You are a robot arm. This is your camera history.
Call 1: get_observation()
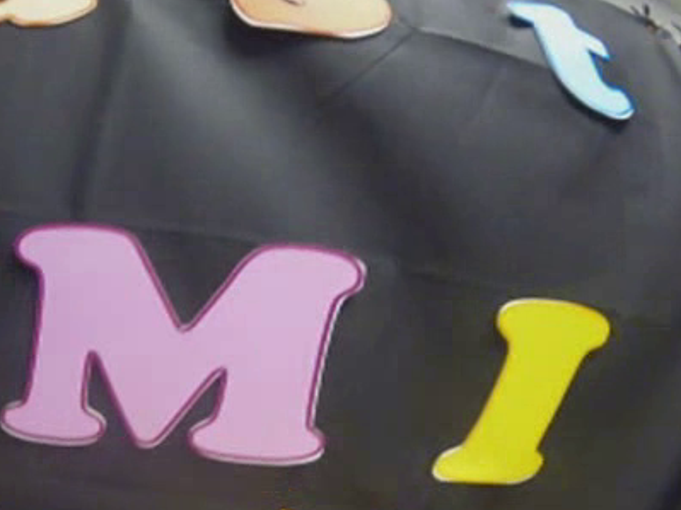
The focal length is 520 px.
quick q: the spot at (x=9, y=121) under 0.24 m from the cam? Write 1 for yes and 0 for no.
0
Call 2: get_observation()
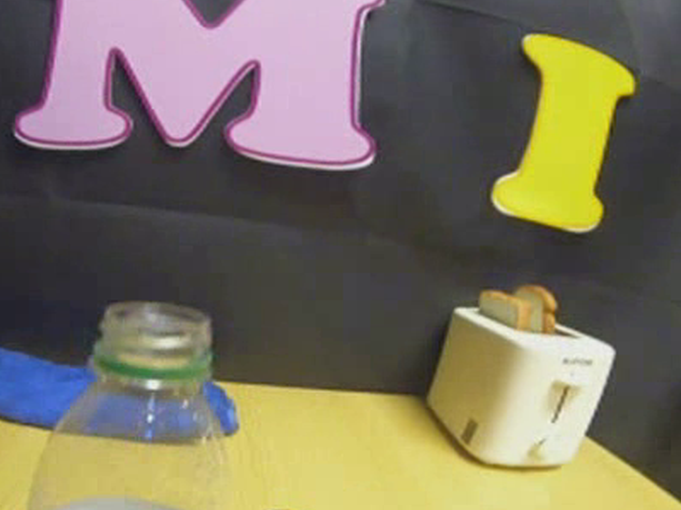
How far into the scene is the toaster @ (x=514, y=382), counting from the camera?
0.541 m.
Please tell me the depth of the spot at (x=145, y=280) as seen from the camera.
0.565 m.
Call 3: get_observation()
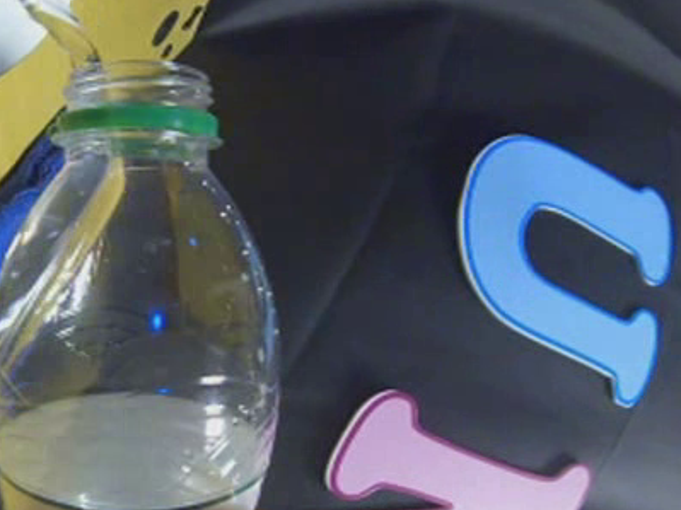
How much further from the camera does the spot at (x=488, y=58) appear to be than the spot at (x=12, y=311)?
0.486 m.
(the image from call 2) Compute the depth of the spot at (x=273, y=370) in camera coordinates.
0.649 m.
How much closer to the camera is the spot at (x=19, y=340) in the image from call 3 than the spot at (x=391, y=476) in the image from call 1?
0.543 m.
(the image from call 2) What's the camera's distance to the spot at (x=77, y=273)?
0.540 m.
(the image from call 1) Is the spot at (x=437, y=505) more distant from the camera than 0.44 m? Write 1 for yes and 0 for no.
1
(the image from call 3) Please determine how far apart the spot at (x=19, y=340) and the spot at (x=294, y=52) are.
0.572 m.
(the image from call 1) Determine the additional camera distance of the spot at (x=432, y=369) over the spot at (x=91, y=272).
0.110 m.
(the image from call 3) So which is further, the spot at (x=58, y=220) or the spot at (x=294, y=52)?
The spot at (x=294, y=52).
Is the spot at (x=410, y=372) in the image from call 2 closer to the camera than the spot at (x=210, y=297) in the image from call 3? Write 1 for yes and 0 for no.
0
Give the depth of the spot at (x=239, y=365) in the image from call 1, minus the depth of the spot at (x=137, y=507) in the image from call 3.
0.480 m.
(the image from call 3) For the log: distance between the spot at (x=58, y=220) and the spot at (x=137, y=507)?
0.068 m.
